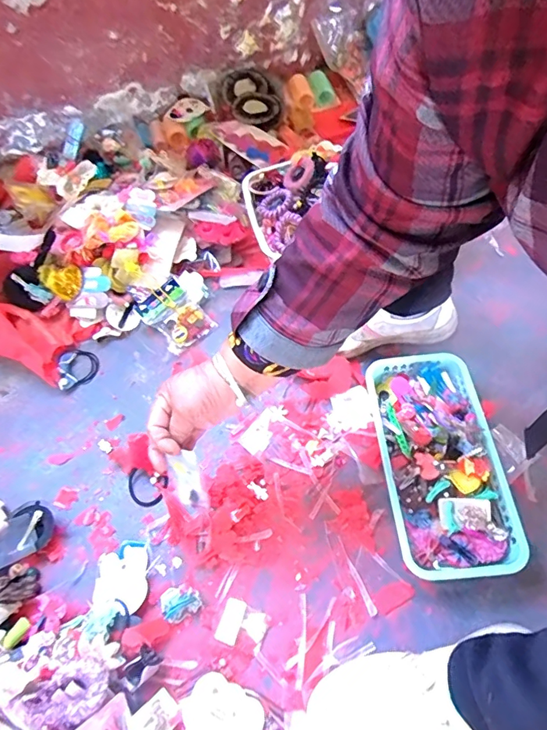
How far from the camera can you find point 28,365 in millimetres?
672

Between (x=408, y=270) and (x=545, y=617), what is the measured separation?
40.8 cm

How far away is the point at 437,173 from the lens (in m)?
0.257

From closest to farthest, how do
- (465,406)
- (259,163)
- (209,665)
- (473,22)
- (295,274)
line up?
1. (473,22)
2. (295,274)
3. (209,665)
4. (465,406)
5. (259,163)

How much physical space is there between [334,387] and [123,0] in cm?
78.3

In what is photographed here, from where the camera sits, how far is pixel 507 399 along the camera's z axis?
2.066 feet

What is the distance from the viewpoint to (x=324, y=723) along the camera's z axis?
440 mm

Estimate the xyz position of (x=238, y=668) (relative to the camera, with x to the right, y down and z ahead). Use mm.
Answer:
(-37, 317, 485)

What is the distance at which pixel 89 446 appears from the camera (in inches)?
25.10

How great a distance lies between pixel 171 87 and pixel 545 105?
3.181 feet

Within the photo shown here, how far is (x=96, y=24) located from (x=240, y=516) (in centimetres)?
88.5

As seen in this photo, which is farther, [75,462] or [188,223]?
[188,223]

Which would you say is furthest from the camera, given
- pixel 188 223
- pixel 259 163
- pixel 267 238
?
pixel 259 163

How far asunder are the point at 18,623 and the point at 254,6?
108.8cm

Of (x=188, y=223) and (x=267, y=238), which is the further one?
(x=188, y=223)

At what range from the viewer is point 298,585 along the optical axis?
0.524m

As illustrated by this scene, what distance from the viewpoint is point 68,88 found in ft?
2.926

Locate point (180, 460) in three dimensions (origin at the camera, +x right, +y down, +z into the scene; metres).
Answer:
(-0.092, 0.094, 0.457)

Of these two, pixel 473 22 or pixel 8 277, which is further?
pixel 8 277

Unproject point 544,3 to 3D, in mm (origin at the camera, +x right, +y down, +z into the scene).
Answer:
(90, -120, 154)

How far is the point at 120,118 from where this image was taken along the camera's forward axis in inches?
37.18

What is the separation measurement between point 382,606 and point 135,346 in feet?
1.611

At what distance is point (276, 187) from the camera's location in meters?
0.712
